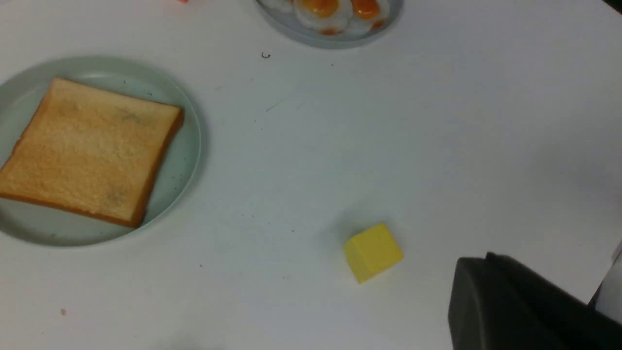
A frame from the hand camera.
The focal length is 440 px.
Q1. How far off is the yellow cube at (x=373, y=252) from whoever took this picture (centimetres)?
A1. 36.1 cm.

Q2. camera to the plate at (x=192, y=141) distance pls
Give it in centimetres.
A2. 40.6 cm.

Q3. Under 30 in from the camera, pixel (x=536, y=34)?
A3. Yes.

